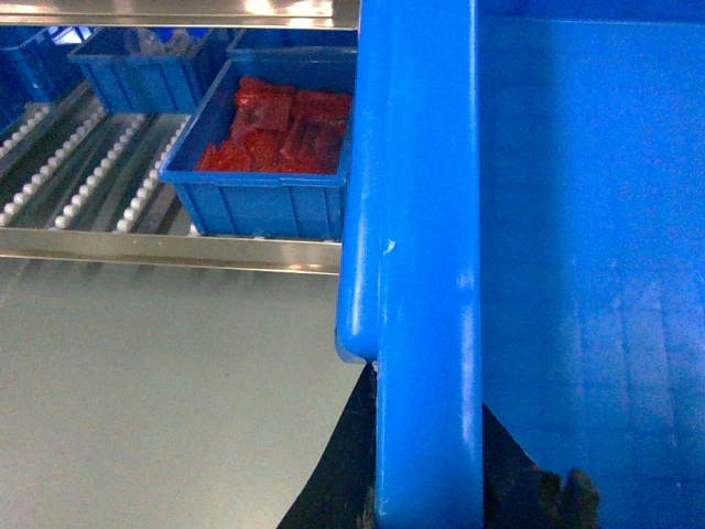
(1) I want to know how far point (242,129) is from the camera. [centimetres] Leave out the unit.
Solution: 107
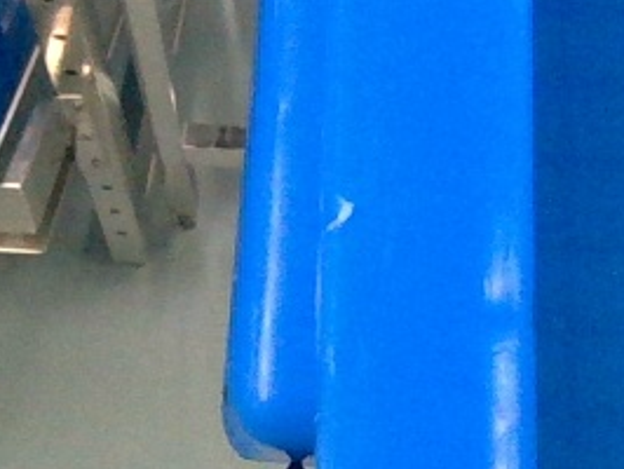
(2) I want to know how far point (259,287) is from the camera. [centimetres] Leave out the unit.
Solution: 7
